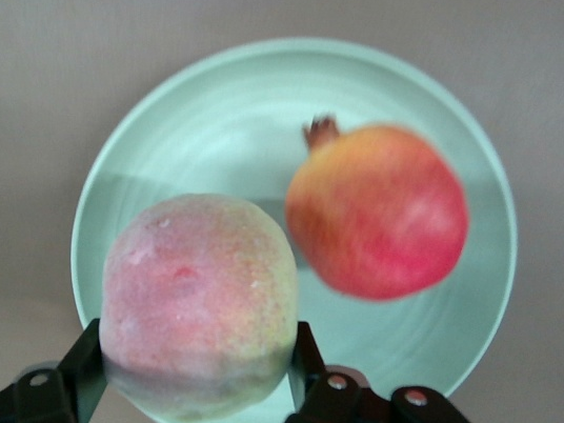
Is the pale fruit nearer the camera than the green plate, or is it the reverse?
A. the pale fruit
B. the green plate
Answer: A
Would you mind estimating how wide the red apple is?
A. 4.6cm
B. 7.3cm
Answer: B
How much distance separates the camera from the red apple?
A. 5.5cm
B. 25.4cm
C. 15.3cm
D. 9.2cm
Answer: C
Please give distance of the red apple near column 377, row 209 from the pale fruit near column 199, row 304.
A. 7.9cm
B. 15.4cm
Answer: A
